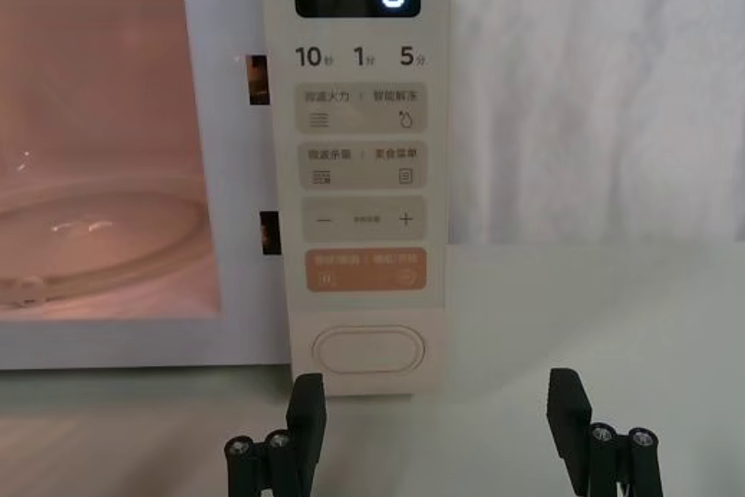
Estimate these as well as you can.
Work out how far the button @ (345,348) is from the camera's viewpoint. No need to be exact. 0.29 m
